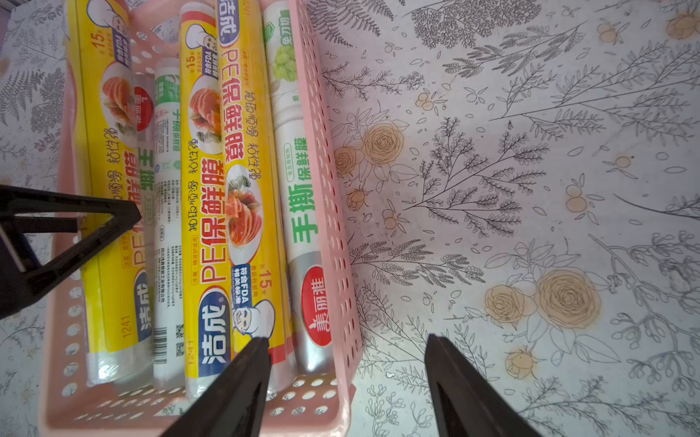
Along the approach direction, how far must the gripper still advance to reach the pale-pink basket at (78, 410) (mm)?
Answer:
48 millimeters
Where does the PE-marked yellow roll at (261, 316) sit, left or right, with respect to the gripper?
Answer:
left
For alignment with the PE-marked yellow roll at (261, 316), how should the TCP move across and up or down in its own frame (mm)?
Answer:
left by 57 millimeters / down by 41 millimeters
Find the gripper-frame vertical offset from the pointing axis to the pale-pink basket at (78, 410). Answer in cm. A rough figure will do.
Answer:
down by 13 centimeters
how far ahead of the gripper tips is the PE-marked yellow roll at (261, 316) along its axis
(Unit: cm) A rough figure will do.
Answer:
5 centimeters
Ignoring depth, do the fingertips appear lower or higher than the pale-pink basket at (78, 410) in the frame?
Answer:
higher
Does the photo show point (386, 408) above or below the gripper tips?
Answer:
below
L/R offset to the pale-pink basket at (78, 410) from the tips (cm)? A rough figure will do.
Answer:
left by 22 centimeters
